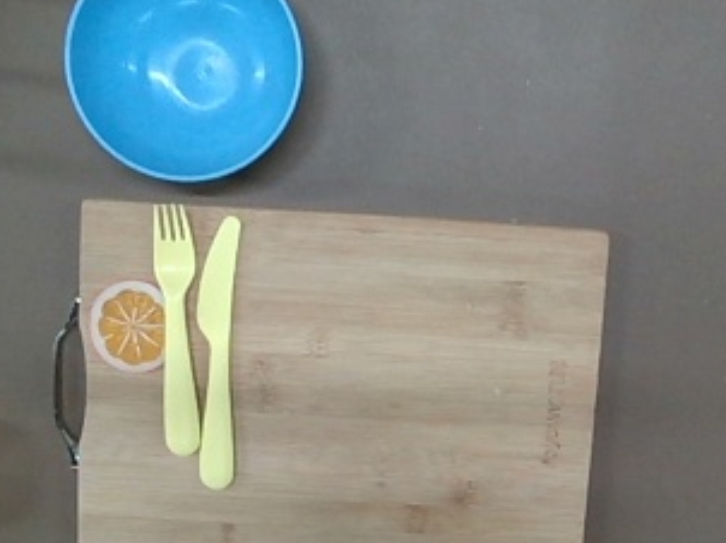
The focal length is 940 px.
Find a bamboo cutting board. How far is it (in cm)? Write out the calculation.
Position in the image: (385, 424)
Opposite edges: (87, 382), (596, 411)
Size in pixels = √((596 − 87)² + (411 − 382)²) = 510 px
Real size ≈ 32.3 cm
Distance = focal length × real size / size in pixels = 940 × 32.3 / 510 = 59.5 cm
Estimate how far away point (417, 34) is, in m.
0.58
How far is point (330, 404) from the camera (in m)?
0.59
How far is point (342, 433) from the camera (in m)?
0.60
